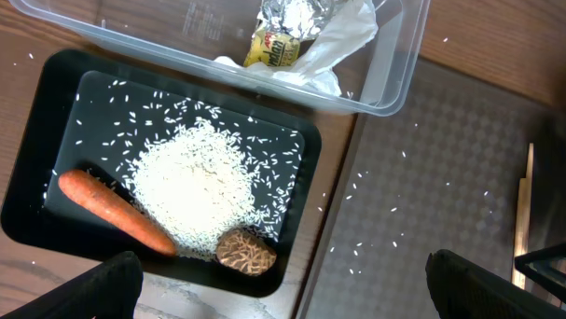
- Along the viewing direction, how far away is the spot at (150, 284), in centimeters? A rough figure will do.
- 33 centimeters
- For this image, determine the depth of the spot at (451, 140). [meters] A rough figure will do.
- 0.36 meters
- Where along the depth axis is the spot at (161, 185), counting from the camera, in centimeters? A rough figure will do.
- 33 centimeters
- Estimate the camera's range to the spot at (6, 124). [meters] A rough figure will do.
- 0.32 meters
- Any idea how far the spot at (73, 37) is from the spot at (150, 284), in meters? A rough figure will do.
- 0.28 meters
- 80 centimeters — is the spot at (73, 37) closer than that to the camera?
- yes
